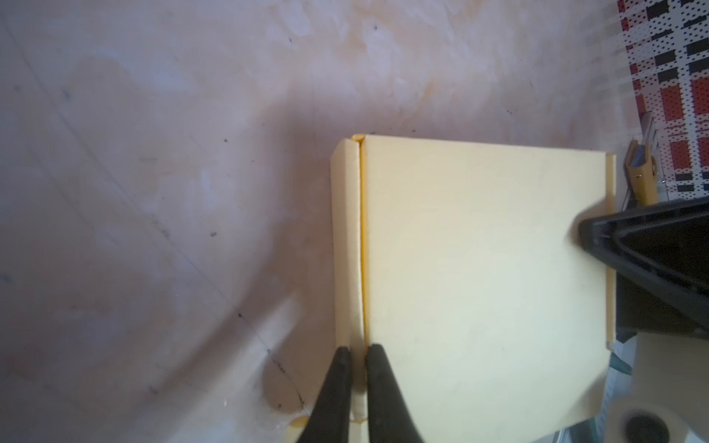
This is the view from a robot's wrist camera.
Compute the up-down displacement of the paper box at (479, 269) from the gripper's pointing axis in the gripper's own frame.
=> up: 1.6 centimeters
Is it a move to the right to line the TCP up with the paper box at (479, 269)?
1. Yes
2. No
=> 1.
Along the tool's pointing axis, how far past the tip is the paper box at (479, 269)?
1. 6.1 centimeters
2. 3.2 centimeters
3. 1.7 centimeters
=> 2.
